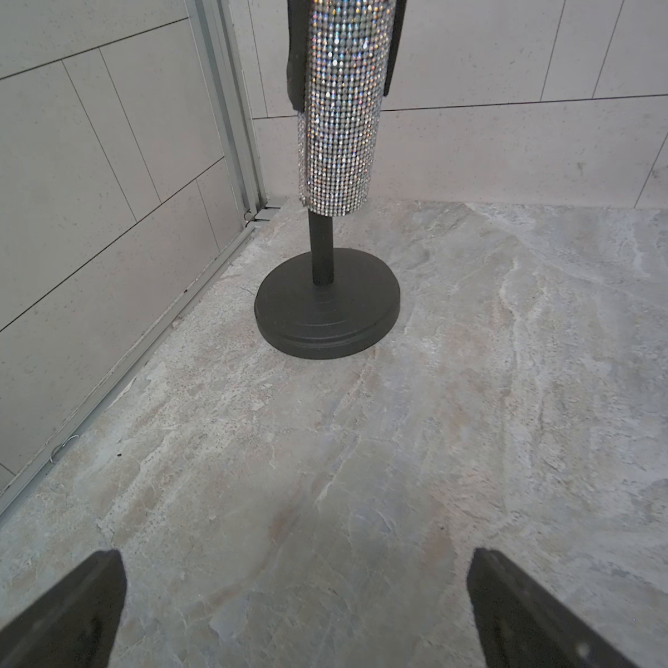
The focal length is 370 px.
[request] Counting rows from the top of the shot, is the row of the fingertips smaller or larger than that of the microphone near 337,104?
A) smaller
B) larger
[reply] B
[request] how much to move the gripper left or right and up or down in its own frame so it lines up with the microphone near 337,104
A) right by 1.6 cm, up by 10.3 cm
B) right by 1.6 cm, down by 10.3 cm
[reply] A
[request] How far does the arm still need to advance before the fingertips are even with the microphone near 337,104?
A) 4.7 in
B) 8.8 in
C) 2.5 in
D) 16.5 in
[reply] A
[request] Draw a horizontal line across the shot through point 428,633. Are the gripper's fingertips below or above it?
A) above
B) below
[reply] A
